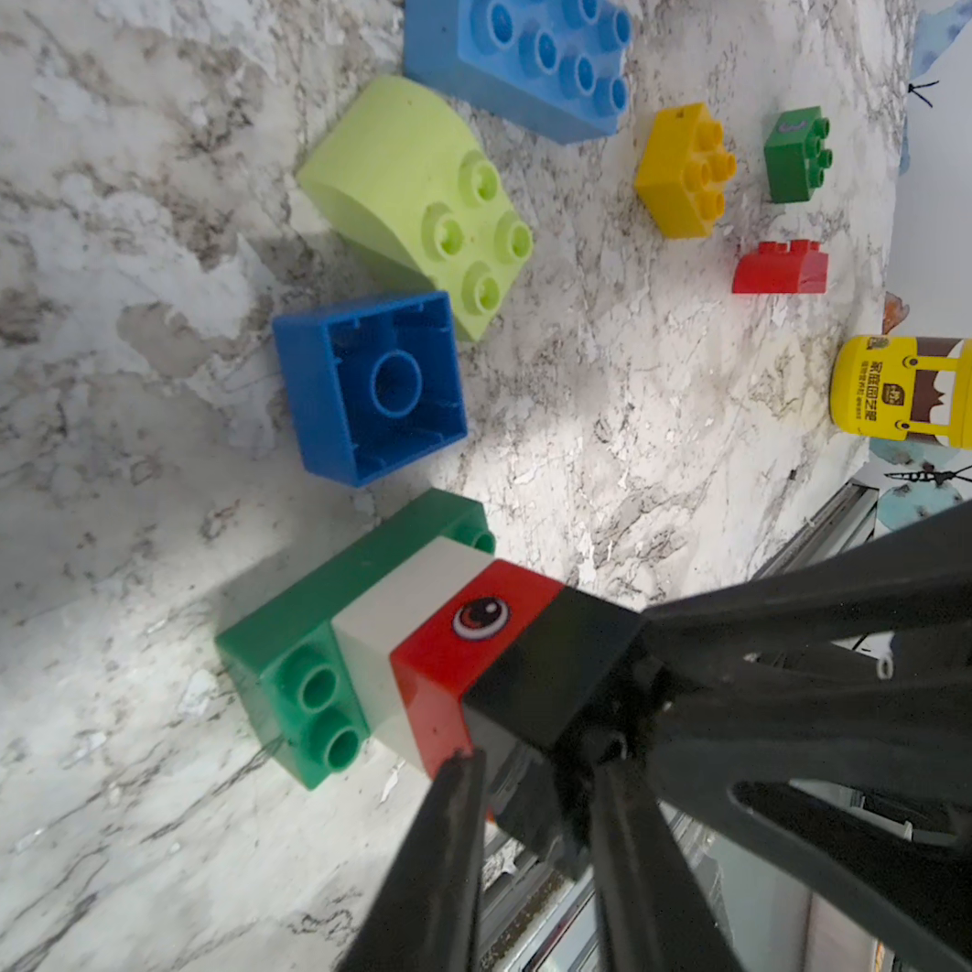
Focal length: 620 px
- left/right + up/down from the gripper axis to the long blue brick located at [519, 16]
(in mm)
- left: 3 mm, then up: 105 mm
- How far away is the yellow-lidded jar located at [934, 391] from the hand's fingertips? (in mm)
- 445 mm
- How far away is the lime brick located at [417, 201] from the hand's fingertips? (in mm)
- 107 mm
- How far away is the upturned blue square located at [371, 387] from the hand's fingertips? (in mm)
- 74 mm
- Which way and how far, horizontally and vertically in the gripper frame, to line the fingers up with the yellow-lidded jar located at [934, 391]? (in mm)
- right: 282 mm, then down: 81 mm
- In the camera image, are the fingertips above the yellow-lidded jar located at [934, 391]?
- no
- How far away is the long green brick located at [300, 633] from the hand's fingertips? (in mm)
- 57 mm
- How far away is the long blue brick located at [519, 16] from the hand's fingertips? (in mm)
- 154 mm
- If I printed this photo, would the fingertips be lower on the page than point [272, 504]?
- yes
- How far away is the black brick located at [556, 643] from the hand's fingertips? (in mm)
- 22 mm
